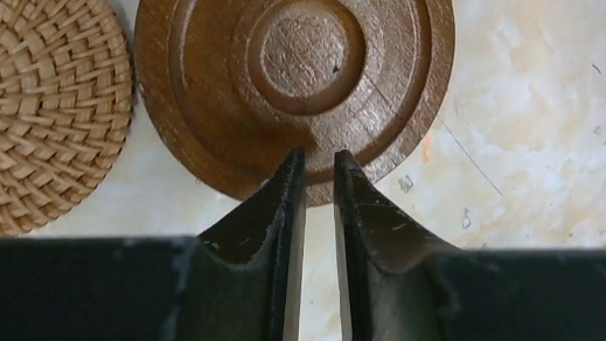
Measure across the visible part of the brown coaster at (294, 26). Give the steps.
Real size: about 10.7 cm
Opposite edges: (136, 39), (453, 39)
Size in the image = 453 - 136 = 317 px
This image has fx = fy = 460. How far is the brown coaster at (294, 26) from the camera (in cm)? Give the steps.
Distance = focal length * real size / size in the image = 460 * 10.7 / 317 = 15.5 cm
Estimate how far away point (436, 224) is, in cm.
19.7
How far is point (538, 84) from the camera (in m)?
0.197
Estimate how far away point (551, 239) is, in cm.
22.4
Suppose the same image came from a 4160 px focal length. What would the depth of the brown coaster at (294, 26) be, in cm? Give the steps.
Distance = focal length * real size / size in the image = 4160 * 10.7 / 317 = 140.4 cm
